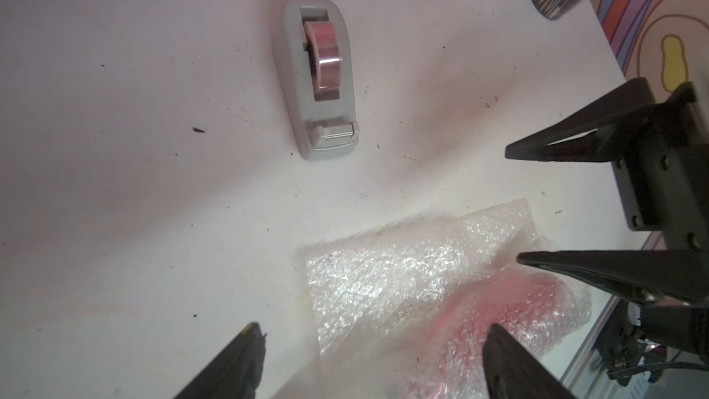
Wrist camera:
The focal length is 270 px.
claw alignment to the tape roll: 33 mm to the left and 83 mm up
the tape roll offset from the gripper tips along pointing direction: 156 mm
